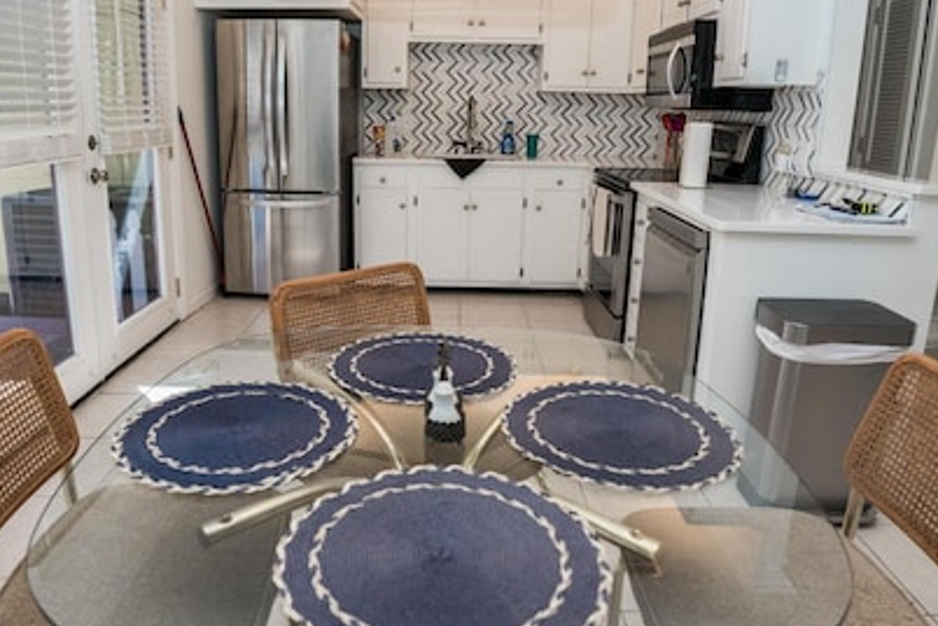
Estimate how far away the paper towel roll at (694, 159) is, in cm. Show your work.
Edges: (698, 120), (692, 189)
True size ≈ 33.2 cm
Size in pixels = √((698 − 692)² + (189 − 120)²) = 69 px
Focal length ≈ 700 px
Depth = focal length × true size / size in pixels = 700 × 33.2 / 69 = 336.8 cm
